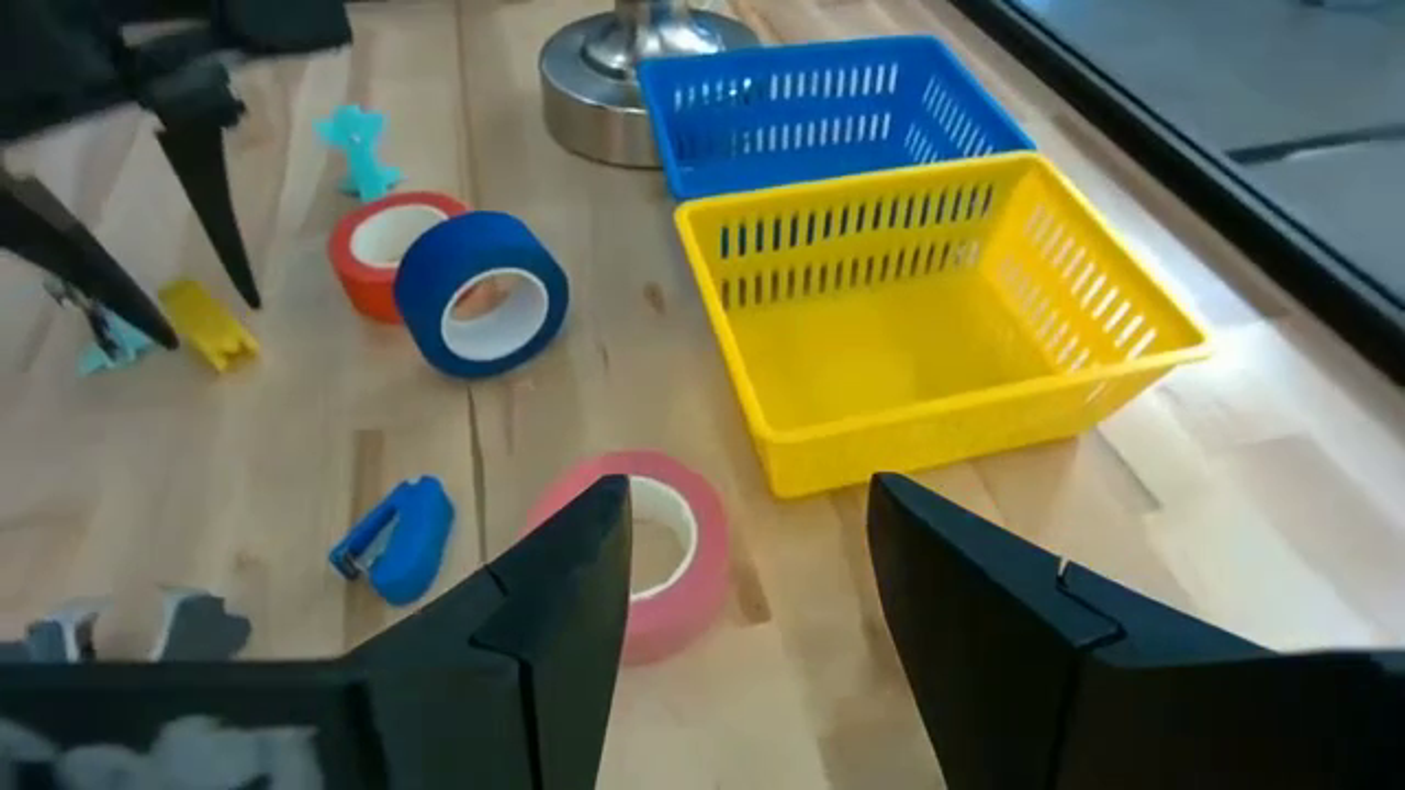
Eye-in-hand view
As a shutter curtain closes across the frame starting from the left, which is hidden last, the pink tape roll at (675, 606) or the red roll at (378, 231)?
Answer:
the pink tape roll
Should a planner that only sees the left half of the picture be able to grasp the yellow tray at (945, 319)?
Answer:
no
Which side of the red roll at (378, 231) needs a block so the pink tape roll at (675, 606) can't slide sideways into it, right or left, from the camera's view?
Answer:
right
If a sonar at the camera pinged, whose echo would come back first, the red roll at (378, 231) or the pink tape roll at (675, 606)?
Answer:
the pink tape roll
